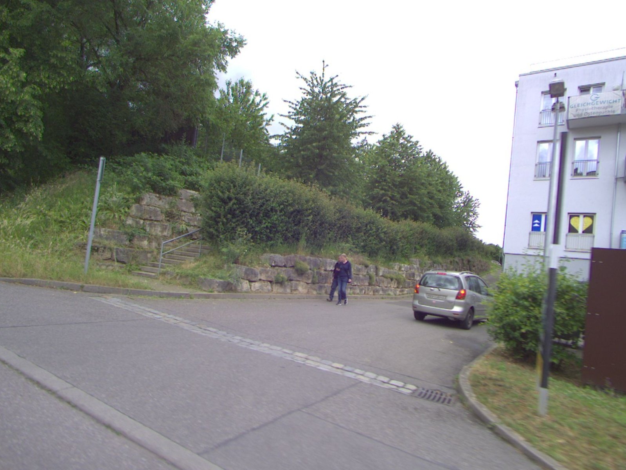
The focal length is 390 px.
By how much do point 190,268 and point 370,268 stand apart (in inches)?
389

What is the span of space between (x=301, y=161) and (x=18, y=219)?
51.3ft

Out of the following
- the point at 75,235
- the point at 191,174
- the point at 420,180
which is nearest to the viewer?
the point at 75,235

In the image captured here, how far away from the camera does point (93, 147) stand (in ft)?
60.1

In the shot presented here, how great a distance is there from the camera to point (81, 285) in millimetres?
8377

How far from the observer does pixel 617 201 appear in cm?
2213

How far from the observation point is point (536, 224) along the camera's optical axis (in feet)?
80.6

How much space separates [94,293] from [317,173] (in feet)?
59.0

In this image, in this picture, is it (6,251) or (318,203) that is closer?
(6,251)

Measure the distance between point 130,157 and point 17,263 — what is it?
34.3ft

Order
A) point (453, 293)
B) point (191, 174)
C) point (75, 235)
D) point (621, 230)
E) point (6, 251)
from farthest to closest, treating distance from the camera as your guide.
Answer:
point (621, 230) → point (191, 174) → point (75, 235) → point (453, 293) → point (6, 251)

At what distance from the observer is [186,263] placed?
39.9ft

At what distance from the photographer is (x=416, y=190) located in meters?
35.3

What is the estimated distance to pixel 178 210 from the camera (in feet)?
49.1

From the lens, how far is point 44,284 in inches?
322

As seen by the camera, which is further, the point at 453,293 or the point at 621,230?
the point at 621,230

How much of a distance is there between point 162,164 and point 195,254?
5.07 meters

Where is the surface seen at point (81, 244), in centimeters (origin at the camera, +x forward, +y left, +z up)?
(1169, 691, -28)

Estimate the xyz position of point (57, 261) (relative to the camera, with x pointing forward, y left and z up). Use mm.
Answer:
(9101, 5932, -594)

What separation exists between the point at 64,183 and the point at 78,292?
25.8ft

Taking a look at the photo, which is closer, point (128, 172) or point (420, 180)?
point (128, 172)

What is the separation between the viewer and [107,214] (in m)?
12.7

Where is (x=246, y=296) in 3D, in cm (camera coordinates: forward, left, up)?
(1118, 193, -173)
